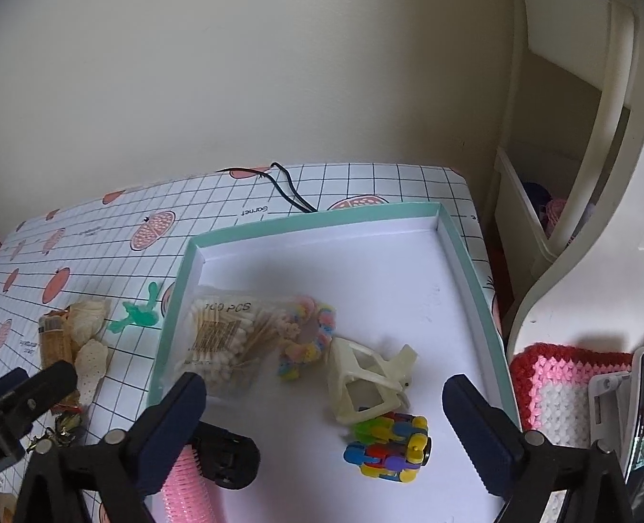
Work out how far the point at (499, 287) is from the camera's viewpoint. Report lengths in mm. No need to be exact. Around 371mm
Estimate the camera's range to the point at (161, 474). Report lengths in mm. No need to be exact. Around 58mm
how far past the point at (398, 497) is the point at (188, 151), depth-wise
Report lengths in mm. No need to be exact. Around 323mm
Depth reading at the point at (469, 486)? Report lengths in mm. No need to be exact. Around 118mm
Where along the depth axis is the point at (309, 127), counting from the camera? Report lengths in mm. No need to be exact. Around 394mm
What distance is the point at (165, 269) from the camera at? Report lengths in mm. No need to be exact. Around 277mm
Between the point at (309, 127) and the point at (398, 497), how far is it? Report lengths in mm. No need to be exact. Around 431mm
